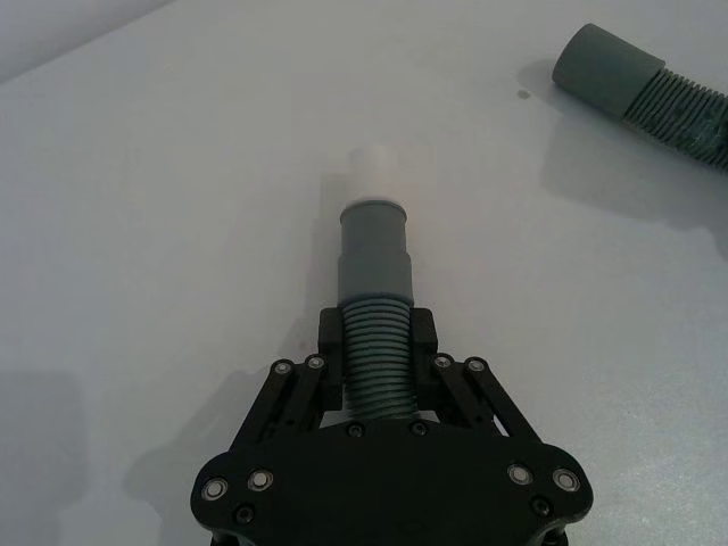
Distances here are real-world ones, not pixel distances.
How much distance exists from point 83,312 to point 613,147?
0.208m

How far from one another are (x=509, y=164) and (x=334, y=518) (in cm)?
14.3

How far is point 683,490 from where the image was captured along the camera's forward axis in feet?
0.440

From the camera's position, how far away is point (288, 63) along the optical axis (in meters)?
0.178

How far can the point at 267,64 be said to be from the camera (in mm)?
176

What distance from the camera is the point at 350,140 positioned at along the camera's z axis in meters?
0.166

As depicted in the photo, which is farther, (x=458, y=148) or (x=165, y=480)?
(x=458, y=148)

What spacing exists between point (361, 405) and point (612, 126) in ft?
0.540

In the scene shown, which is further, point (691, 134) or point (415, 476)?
point (691, 134)

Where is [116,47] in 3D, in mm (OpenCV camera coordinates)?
(-94, -87, 169)

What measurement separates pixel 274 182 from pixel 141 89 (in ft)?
0.203

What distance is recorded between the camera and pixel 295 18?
19.0 cm

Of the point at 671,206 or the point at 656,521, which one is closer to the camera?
the point at 656,521

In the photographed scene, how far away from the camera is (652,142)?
0.197m

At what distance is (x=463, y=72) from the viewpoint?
193 millimetres

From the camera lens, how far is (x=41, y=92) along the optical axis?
15.5 cm

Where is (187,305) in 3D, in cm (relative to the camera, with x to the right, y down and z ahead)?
(-5.1, 0.9, 13.1)
